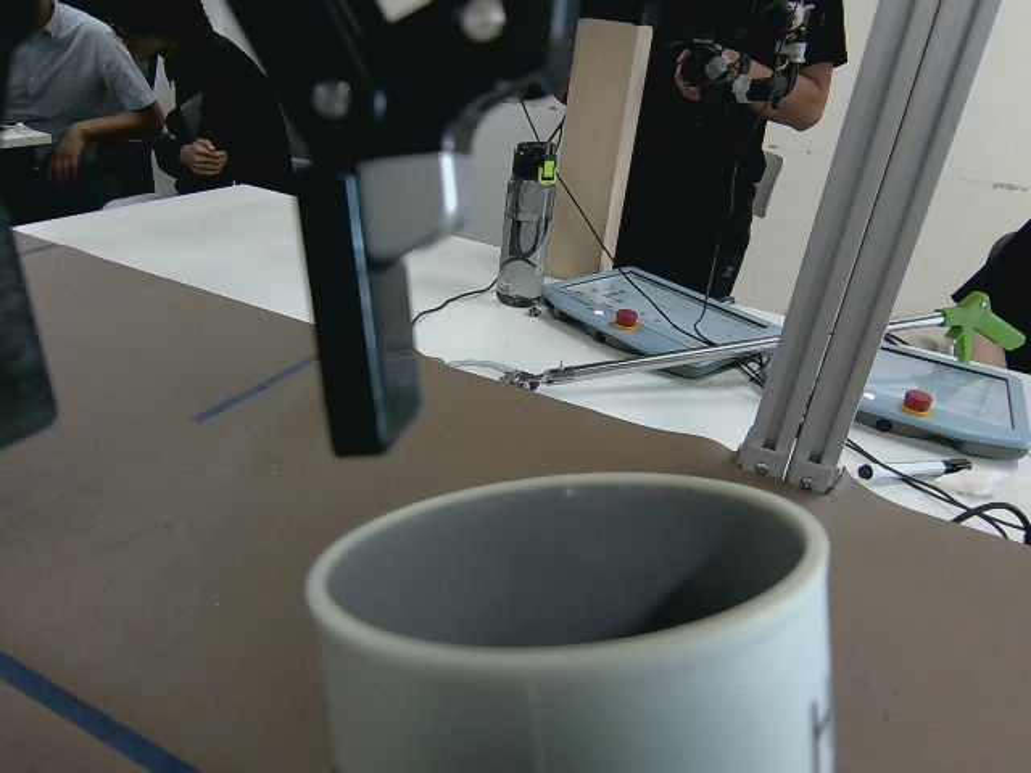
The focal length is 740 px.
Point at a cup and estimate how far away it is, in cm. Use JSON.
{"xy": [564, 694], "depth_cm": 7.8}
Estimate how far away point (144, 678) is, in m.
0.342
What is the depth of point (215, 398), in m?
0.577
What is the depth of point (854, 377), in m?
0.495
